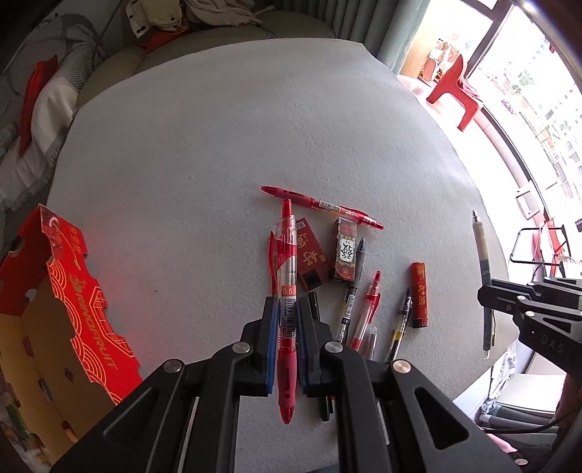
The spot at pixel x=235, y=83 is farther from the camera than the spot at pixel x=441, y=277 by 65 mm.
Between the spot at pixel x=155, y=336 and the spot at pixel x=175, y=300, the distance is 37 mm.
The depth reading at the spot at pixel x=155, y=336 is 149 mm.
